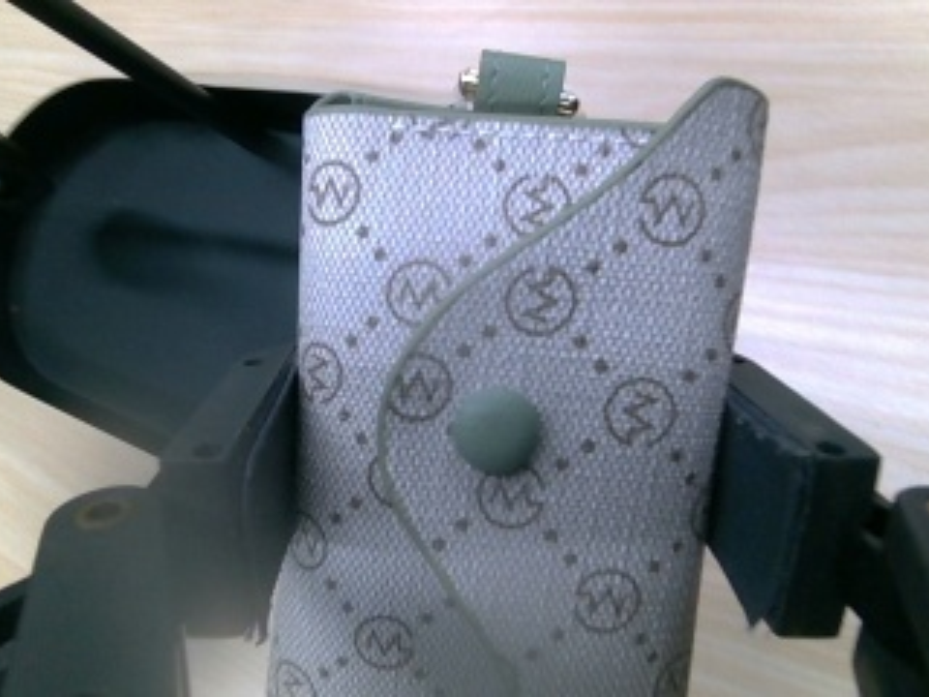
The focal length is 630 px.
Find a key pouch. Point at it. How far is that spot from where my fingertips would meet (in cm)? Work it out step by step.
Where the fingertips would meet: pixel (478, 384), depth: about 11.2 cm
Key pouch: pixel (526, 242), depth: about 6.4 cm
Ahead = object depth - fingertip depth = 6.4 - 11.2 = -4.8 cm
Right of the fingertips: about 0.1 cm
Down from the fingertips: about -1.7 cm
Total distance = sqrt(ahead^2 + right^2 + down^2) = sqrt((-4.8)^2 + 0.1^2 + (-1.7)^2) = 5.1 cm
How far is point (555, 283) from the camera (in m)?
0.065
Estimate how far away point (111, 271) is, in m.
0.316
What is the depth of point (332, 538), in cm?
7.4
